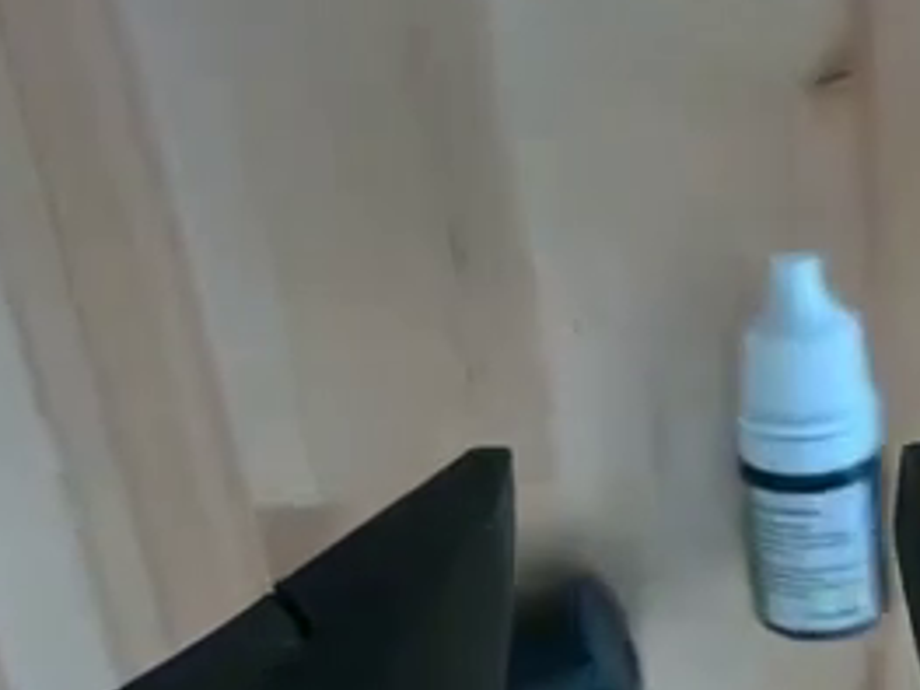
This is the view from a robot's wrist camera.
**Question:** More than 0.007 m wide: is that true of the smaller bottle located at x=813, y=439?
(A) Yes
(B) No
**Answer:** A

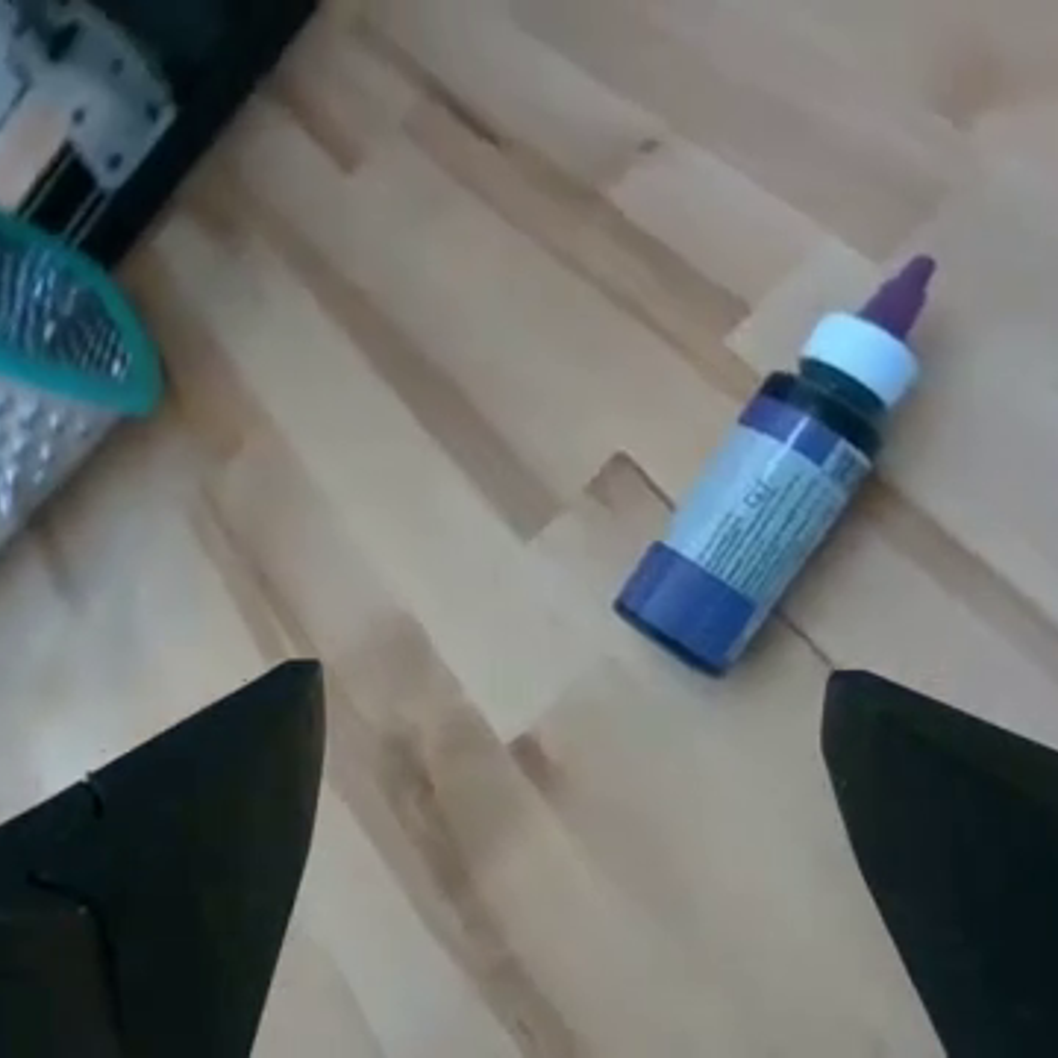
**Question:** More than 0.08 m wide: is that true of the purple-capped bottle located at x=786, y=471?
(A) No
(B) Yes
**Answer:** A

